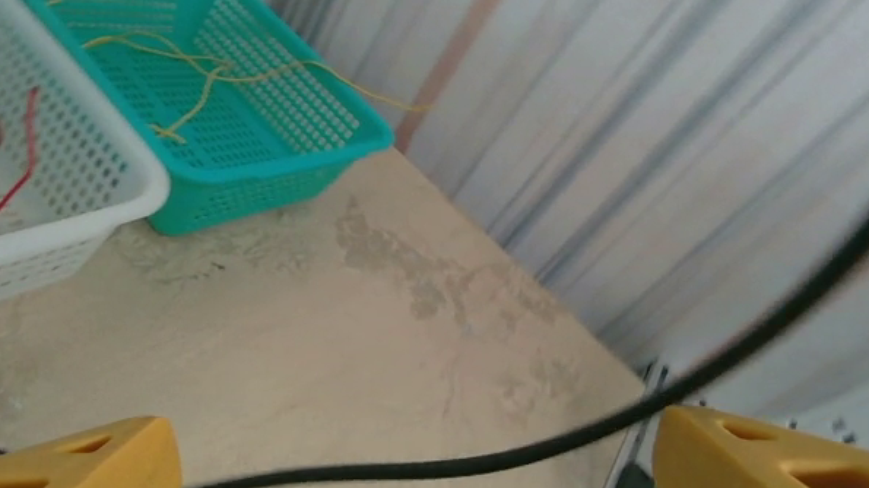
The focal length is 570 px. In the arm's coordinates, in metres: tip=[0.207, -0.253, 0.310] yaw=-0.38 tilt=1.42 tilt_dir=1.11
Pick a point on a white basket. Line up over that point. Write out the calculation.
White basket: pixel (98, 180)
Where the gripper would land: below the picture
Error right in the picture ≈ -0.132 m
Error up in the picture ≈ 0.285 m
Picture right, in the arm's axes = (cos(yaw), sin(yaw)) = (cos(-0.38), sin(-0.38)) = (0.929, -0.371)
Picture up, in the arm's axes = (-sin(yaw), cos(yaw)) = (0.371, 0.929)
Move = error right × picture right + error up × picture up = -0.132 × (0.929, -0.371) + 0.285 × (0.371, 0.929) = (-0.017, 0.314) m
Goal = tip + move = (0.207, -0.253) + (-0.017, 0.314) = (0.190, 0.061) m
Distance to move = √((-0.017)² + 0.314²) = 0.314 m
Lined up to begin with (within 0.02 m)? 0.314 ≥ 0.02, so no
